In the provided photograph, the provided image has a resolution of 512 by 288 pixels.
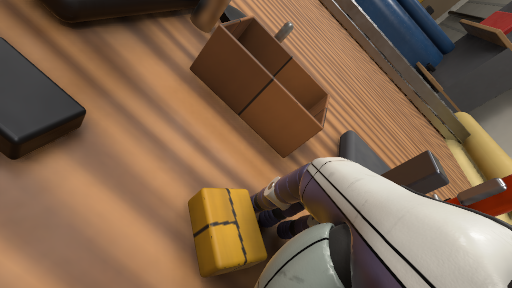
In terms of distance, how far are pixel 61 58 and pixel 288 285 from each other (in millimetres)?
200

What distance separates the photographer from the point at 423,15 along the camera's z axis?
277.8 centimetres

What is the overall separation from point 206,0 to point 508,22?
10.447 ft

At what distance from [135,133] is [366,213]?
0.160m

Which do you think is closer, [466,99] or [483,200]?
[483,200]

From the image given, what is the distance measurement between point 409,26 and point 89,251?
3450 mm

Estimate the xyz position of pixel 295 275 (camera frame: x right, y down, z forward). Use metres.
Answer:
(0.012, 0.039, 0.076)

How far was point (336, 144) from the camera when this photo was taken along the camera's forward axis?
16.09 inches

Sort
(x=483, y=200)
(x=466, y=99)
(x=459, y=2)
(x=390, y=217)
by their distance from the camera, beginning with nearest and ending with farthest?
(x=390, y=217)
(x=483, y=200)
(x=466, y=99)
(x=459, y=2)

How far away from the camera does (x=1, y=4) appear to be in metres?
0.170

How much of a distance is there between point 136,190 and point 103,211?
0.022 m

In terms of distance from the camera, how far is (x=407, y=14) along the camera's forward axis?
2.841m

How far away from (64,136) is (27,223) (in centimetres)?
5.2

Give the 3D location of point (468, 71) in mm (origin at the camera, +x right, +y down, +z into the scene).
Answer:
(1906, -650, 2327)

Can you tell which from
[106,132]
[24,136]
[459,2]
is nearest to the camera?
[24,136]

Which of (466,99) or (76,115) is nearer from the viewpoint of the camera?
(76,115)

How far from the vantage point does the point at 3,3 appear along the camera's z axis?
17.2 centimetres

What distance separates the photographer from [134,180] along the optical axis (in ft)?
0.528

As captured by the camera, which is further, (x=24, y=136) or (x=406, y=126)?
(x=406, y=126)

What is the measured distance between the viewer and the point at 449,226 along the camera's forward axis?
5.7cm

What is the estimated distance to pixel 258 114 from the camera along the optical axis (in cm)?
26.6

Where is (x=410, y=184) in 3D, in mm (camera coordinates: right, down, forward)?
(145, 38, 243)

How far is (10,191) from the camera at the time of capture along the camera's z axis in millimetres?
120
